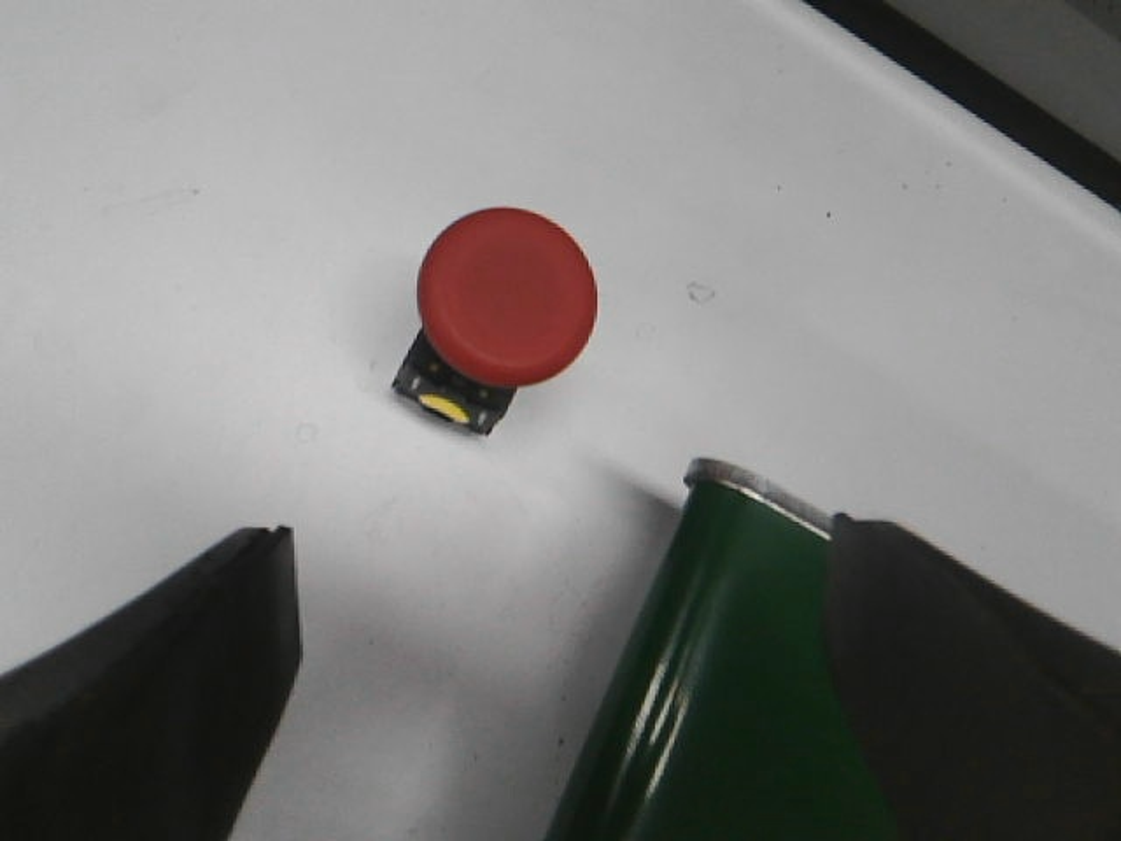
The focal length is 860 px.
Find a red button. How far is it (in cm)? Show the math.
Pixel: (508, 284)
Endpoints: (419, 297), (596, 297)
Size in pixels = 596 − 419 = 177 px
Physical size ≈ 3.8 cm
Depth = focal length × physical size ÷ size in pixels = 860 × 3.8 ÷ 177 = 18.5 cm
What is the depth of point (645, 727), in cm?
17.6
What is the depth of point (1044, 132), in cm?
32.0
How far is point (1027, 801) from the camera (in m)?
0.075
